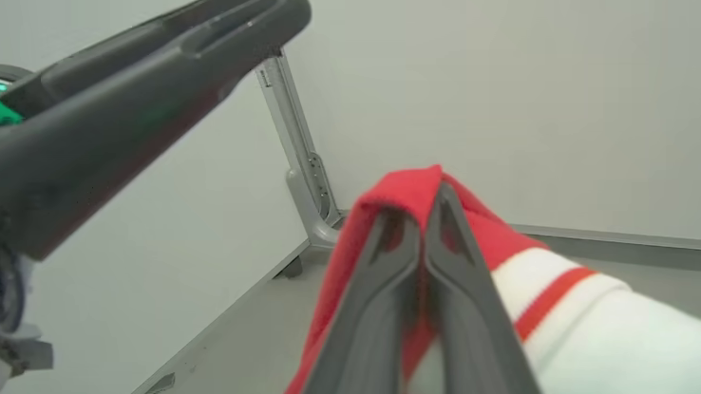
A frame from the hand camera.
ok so the spot at pixel (322, 199) and the spot at pixel (142, 265), which one is further away from the camera in this shot
The spot at pixel (322, 199).
ok so the spot at pixel (180, 378) and the spot at pixel (155, 30), which one is further away from the camera in this shot
The spot at pixel (180, 378).
ok so the spot at pixel (531, 225) and the spot at pixel (61, 122), which one is further away from the camera in this shot
The spot at pixel (531, 225).
What's the depth to the spot at pixel (524, 203)?
87 centimetres.
Checking: how far is the spot at pixel (180, 378) from the spot at pixel (142, 265)?
28 centimetres.
How much distance lies between the spot at pixel (61, 122) and the spot at pixel (322, 199), point to point?
104 centimetres.
Estimate the distance that separates the spot at pixel (531, 225) and the spot at pixel (155, 30).
85 centimetres.
